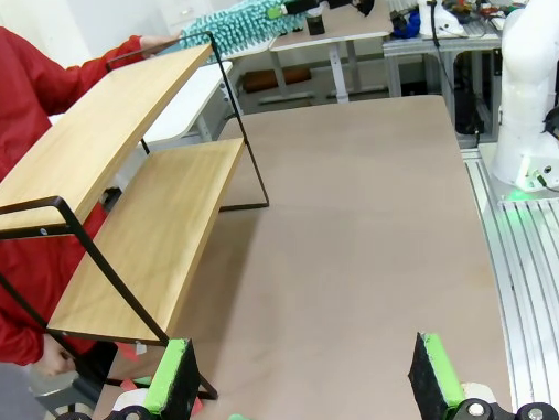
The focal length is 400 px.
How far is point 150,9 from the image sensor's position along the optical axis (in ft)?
7.019

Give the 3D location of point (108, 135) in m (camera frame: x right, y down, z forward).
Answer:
(-0.184, -0.082, 0.400)

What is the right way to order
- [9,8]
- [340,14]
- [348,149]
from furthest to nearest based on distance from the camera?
[9,8]
[340,14]
[348,149]

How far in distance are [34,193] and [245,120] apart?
808mm

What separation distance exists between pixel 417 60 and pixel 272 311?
283.3cm

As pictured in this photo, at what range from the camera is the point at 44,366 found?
69.9cm

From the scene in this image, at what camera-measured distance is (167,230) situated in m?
0.547

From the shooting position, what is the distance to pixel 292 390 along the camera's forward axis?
0.492 m

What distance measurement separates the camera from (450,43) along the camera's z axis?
1.709m

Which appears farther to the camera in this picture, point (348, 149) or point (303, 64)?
point (303, 64)

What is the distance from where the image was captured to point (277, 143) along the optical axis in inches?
38.12

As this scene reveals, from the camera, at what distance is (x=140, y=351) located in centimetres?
43.1

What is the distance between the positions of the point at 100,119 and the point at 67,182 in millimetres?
134

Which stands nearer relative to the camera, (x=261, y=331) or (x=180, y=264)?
(x=180, y=264)

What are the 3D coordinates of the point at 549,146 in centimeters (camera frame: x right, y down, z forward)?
(62.0, -15.5, 76.9)

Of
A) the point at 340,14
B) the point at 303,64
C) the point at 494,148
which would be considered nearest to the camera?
the point at 494,148

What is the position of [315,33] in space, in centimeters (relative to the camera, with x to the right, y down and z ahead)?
(18.0, -90.2, 190.7)

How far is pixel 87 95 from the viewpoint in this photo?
1.823ft

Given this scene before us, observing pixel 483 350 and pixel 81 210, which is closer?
pixel 81 210

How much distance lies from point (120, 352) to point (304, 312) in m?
0.318

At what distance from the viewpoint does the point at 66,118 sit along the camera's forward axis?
50.1 cm

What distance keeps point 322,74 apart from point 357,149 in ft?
8.899

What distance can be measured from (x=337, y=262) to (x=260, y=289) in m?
0.133
